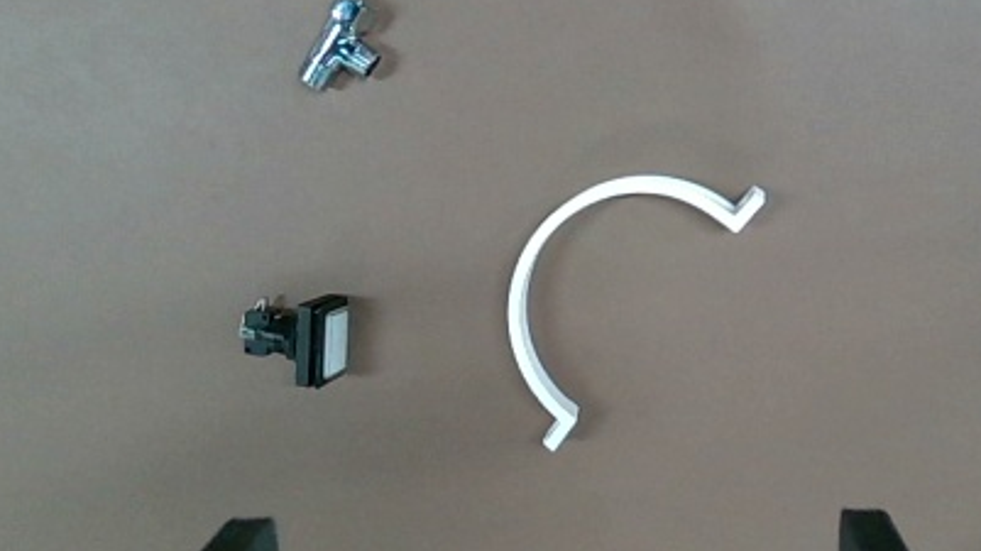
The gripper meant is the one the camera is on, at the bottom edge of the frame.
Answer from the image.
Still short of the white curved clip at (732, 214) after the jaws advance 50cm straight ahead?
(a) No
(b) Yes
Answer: (a)
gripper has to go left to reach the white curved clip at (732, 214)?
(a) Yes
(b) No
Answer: (b)
